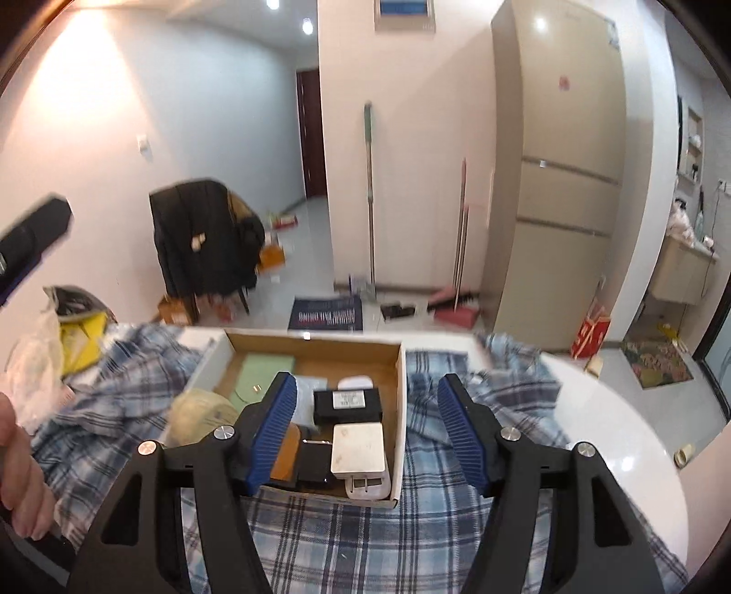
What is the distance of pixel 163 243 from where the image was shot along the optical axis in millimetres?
1194

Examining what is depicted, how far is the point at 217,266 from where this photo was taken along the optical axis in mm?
1312

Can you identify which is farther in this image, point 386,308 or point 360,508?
point 386,308

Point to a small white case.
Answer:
(354,382)

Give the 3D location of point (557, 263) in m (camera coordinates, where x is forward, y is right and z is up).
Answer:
(1.020, 0.851, 0.182)

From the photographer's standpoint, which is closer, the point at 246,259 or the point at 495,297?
the point at 495,297

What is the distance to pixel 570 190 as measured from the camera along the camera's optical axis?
0.831 m

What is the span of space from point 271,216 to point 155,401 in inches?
125.62

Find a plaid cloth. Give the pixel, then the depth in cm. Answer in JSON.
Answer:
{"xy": [347, 539], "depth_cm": 18.1}

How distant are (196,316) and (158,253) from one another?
564 millimetres

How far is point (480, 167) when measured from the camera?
1.284 meters

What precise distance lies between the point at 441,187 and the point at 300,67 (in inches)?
141.94

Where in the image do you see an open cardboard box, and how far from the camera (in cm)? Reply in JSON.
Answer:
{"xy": [401, 389], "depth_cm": 27.6}

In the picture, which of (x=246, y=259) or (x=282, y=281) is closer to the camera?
(x=246, y=259)

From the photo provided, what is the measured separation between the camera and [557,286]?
107.9cm

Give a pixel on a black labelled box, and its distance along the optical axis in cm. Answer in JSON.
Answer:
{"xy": [347, 405], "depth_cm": 26.3}

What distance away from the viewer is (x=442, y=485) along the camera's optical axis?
0.725ft

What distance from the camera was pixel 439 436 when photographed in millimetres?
264

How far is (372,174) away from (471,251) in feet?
2.367

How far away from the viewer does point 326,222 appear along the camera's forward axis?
10.416 feet

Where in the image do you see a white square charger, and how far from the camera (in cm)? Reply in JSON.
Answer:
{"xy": [357, 448], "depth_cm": 22.4}

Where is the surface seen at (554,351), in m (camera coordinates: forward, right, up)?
(1.285, 1.053, -0.255)

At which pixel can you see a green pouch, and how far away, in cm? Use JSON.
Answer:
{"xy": [263, 370], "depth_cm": 33.3}
